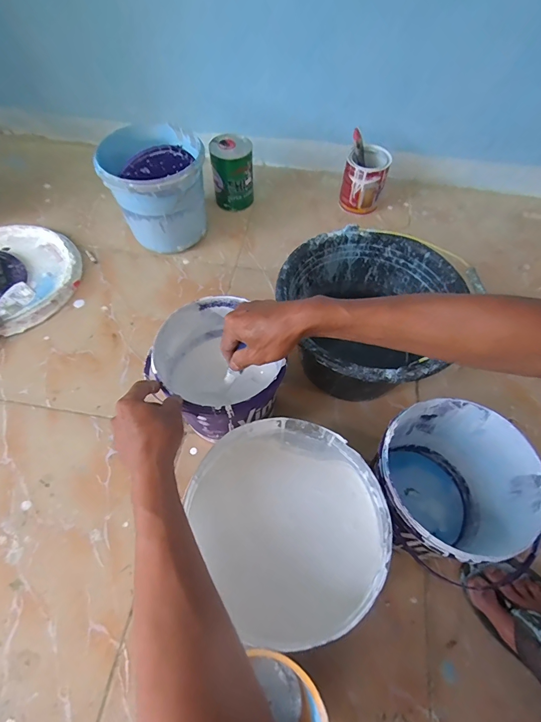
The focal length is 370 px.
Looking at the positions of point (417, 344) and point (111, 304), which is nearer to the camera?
point (417, 344)

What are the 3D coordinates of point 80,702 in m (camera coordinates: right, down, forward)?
(-0.237, 0.426, 0.459)

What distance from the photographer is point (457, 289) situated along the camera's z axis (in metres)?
0.599

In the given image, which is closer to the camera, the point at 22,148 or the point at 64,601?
the point at 64,601

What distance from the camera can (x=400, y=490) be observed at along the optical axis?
0.593 m

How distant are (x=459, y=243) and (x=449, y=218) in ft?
0.255

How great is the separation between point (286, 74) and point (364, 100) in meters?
0.197

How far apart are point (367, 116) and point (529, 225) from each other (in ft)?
1.635

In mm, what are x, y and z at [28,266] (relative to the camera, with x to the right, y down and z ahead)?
(-545, -212, 830)

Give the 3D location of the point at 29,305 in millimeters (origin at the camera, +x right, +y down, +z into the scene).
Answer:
(-488, -112, 745)

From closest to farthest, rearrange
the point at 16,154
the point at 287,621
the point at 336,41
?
the point at 287,621
the point at 336,41
the point at 16,154

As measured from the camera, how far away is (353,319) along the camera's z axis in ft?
1.208

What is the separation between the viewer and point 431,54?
71.4 centimetres

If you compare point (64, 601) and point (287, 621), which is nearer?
point (287, 621)

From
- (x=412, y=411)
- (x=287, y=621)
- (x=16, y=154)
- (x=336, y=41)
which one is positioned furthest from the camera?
(x=16, y=154)

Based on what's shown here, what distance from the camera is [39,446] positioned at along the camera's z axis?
626 millimetres

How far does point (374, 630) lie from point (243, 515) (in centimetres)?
24.0

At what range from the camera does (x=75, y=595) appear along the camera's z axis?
20.40 inches

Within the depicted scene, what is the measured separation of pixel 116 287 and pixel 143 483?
2.002ft

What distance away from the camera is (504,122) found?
791mm

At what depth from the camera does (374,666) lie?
48.4cm

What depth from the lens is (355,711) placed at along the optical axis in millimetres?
461

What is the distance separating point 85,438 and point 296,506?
38.4 cm
